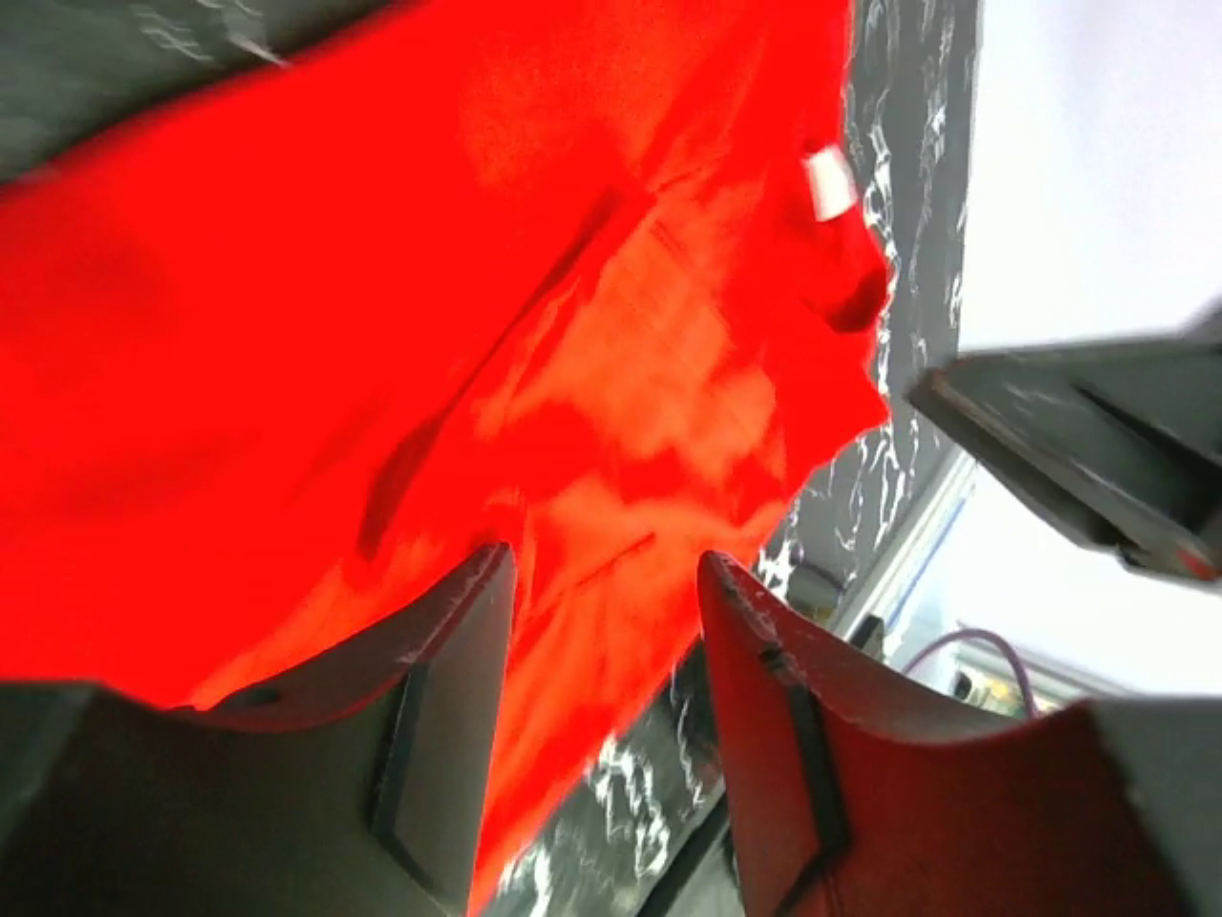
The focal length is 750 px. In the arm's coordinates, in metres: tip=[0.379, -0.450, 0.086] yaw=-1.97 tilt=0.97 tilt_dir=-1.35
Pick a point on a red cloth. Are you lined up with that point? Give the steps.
Red cloth: at (447, 285)
Spot straight below the gripper: (430, 488)
Offset right in the picture ≈ 0.007 m
Offset up in the picture ≈ 0.048 m
Picture right, in the arm's axes = (cos(yaw), sin(yaw)) = (cos(-1.97), sin(-1.97)) = (-0.389, -0.921)
Picture up, in the arm's axes = (-sin(yaw), cos(yaw)) = (0.921, -0.389)
Move = offset right × picture right + offset up × picture up = 0.007 × (-0.389, -0.921) + 0.048 × (0.921, -0.389) = (0.041, -0.025) m
Goal = tip + move = (0.379, -0.450) + (0.041, -0.025) = (0.420, -0.475) m
Length of the move = √(0.041² + (-0.025)²) = 0.048 m
Lined up (within 0.02 m)? 0.048 ≥ 0.02, so no
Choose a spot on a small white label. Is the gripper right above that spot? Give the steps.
Small white label: at (833, 191)
Spot straight below the gripper: (430, 488)
Offset right in the picture ≈ 0.181 m
Offset up in the picture ≈ 0.069 m
Picture right, in the arm's axes = (cos(yaw), sin(yaw)) = (cos(-1.97), sin(-1.97)) = (-0.389, -0.921)
Picture up, in the arm's axes = (-sin(yaw), cos(yaw)) = (0.921, -0.389)
Move = offset right × picture right + offset up × picture up = 0.181 × (-0.389, -0.921) + 0.069 × (0.921, -0.389) = (-0.007, -0.194) m
Goal = tip + move = (0.379, -0.450) + (-0.007, -0.194) = (0.372, -0.644) m
Length of the move = √((-0.007)² + (-0.194)²) = 0.194 m
Lined up (within 0.02 m)? 0.194 ≥ 0.02, so no
